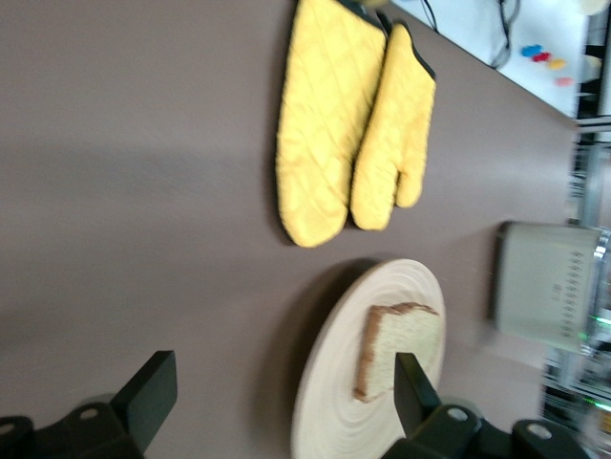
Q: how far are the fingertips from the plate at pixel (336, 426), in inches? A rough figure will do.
11 inches.
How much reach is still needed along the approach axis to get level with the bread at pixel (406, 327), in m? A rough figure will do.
0.28 metres.
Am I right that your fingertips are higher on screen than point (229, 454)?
Yes.
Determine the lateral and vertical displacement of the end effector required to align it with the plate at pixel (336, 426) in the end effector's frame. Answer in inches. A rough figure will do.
Right: 2 inches, down: 7 inches.
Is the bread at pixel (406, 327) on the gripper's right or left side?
Right.
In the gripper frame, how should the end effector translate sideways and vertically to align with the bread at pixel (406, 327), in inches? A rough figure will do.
Right: 5 inches, down: 3 inches.
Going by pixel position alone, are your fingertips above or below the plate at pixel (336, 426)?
Above.
